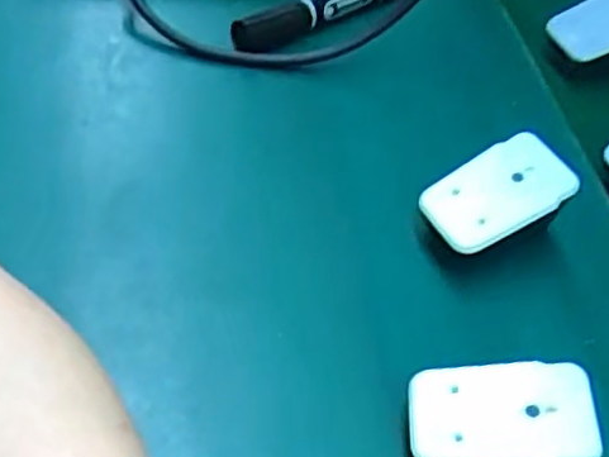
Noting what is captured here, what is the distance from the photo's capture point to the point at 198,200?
41.5 cm

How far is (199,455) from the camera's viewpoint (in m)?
0.332

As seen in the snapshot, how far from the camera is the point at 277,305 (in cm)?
39.0

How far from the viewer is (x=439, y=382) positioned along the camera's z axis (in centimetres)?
33.5

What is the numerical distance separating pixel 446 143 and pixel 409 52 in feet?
0.204

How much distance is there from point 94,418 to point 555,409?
17.5cm

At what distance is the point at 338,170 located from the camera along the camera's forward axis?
445mm

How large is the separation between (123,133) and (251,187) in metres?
0.076

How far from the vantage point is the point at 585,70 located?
516 mm

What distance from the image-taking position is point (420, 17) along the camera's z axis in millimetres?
481

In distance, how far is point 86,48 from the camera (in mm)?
474

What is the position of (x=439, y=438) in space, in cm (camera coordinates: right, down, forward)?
(5.2, 8.0, 32.0)

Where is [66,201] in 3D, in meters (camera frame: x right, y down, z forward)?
(-0.120, -0.013, 0.413)

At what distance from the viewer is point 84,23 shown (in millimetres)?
492

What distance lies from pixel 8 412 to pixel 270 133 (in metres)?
0.246

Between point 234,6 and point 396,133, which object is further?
point 234,6

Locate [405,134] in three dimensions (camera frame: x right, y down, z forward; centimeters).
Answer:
(5.5, -5.1, 45.8)

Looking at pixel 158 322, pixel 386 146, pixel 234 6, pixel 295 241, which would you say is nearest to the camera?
pixel 158 322

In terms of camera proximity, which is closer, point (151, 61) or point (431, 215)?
point (431, 215)

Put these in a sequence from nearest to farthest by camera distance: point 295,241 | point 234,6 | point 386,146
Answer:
point 295,241 < point 386,146 < point 234,6

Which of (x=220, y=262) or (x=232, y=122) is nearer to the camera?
(x=220, y=262)

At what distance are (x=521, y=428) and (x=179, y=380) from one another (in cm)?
14.0

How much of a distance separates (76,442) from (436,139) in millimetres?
281
